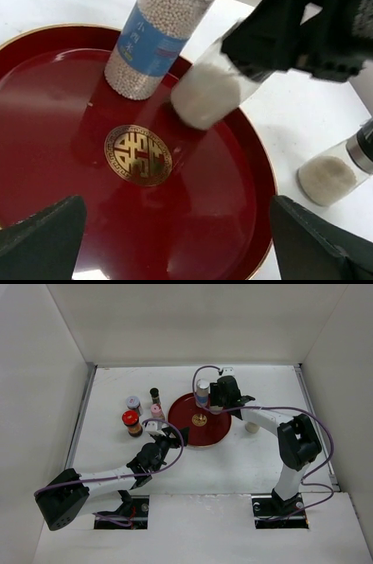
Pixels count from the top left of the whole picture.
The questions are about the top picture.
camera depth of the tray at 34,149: 11.9 in.
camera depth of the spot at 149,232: 12.2 in.
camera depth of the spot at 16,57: 13.3 in.
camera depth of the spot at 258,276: 13.7 in.
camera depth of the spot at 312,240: 3.8 in.
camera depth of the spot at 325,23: 10.3 in.
